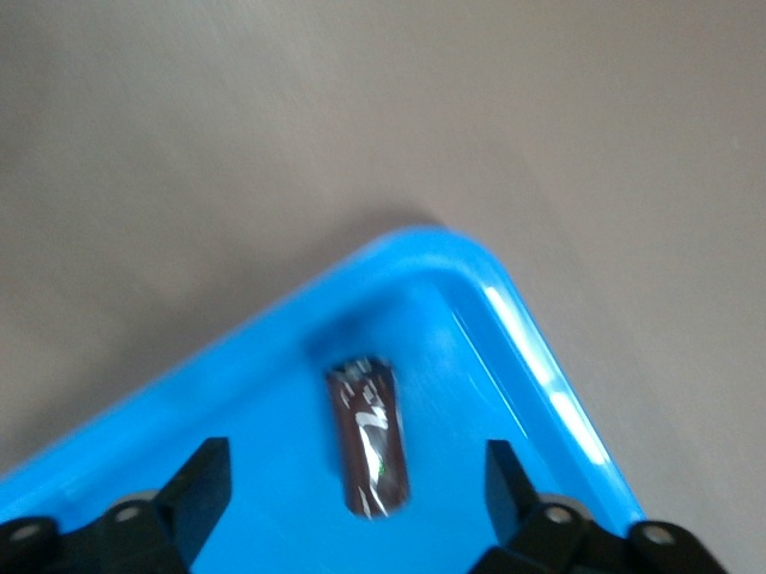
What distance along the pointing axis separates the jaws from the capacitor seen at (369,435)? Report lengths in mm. 24 mm or so.
